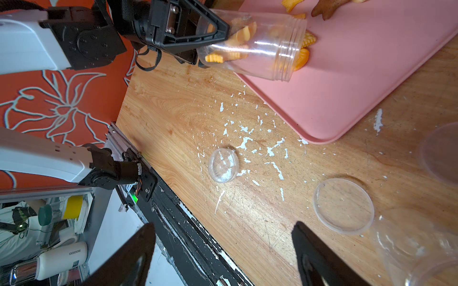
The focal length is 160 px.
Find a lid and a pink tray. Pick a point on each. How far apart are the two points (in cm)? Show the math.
Lid: at (342, 203), depth: about 21.5 cm
Pink tray: at (379, 38), depth: about 21.2 cm
Offset in the image plane: about 21.0 cm
Depth offset = 21.5 - 21.2 = 0.3 cm
Straight-line distance = sqrt(offset in the image plane^2 + depth offset^2) = sqrt(21.0^2 + 0.3^2) = 21.0 cm
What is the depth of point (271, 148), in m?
0.280
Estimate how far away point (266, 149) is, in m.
0.285
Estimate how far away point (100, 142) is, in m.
0.686
